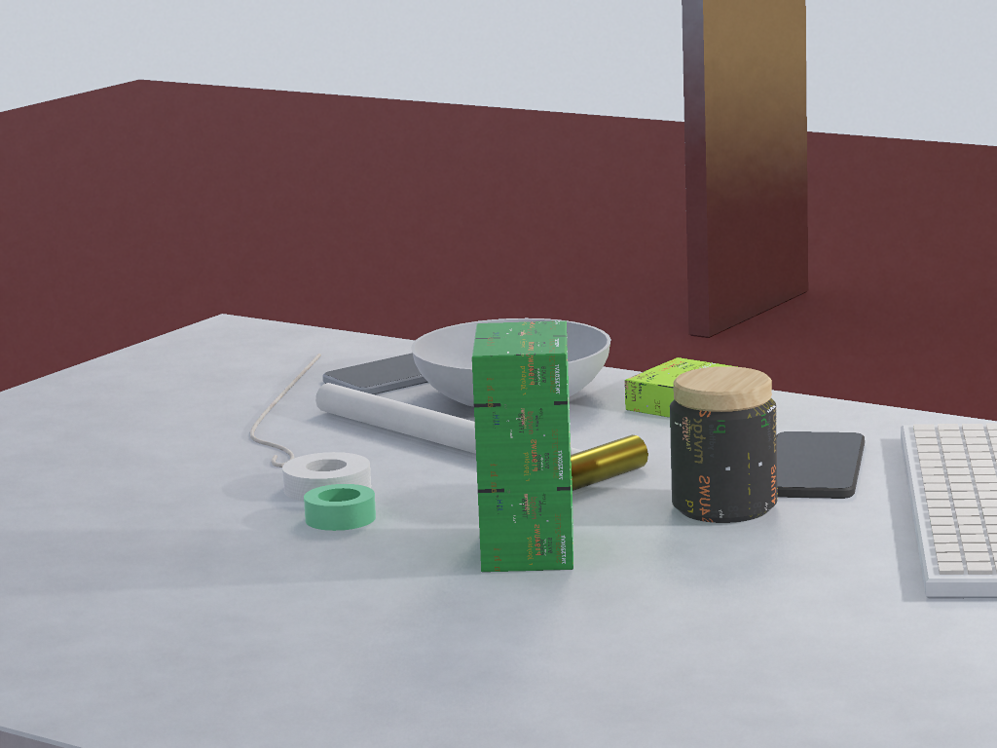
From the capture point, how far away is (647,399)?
2228 millimetres

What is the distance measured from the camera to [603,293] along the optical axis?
17.983ft

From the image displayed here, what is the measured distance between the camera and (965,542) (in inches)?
72.62

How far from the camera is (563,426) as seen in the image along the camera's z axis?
184.3cm

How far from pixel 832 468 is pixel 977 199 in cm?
428.5

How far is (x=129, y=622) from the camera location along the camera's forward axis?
1.806 metres

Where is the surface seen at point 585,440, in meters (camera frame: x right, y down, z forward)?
(0.071, 0.054, 2.166)

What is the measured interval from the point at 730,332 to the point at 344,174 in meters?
1.900

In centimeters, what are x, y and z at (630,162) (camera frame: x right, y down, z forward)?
(33.6, -53.9, 680.4)

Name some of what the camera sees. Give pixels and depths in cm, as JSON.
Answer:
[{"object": "jar", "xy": [723, 444], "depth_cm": 193.3}, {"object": "phone", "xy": [818, 464], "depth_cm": 205.5}]

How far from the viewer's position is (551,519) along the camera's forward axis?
1862 millimetres

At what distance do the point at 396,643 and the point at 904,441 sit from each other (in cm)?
52.5

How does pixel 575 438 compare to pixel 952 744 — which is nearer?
pixel 952 744

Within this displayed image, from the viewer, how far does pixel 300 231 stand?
6.170 metres

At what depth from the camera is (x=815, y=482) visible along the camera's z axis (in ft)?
6.601

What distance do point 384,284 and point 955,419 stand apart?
350.9 cm

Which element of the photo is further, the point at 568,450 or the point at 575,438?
the point at 575,438

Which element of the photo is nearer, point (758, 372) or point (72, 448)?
point (758, 372)
